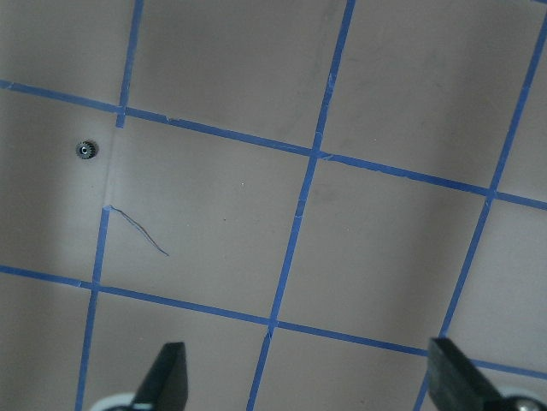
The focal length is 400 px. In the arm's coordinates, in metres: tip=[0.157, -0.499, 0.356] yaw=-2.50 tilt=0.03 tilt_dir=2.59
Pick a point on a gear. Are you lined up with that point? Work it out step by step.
Gear: at (86, 149)
Spot straight below the gripper: (281, 210)
Gap right in the picture ≈ -0.243 m
Gap up in the picture ≈ 0.084 m
Picture right, in the arm's axes = (cos(yaw), sin(yaw)) = (cos(-2.50), sin(-2.50)) = (-0.801, -0.598)
Picture up, in the arm's axes = (-sin(yaw), cos(yaw)) = (0.598, -0.801)
Move = gap right × picture right + gap up × picture up = -0.243 × (-0.801, -0.598) + 0.084 × (0.598, -0.801) = (0.245, 0.078) m
Goal = tip + move = (0.157, -0.499) + (0.245, 0.078) = (0.402, -0.421) m
Distance to move = √(0.245² + 0.078²) = 0.257 m
Lined up (within 0.02 m)? 0.257 ≥ 0.02, so no
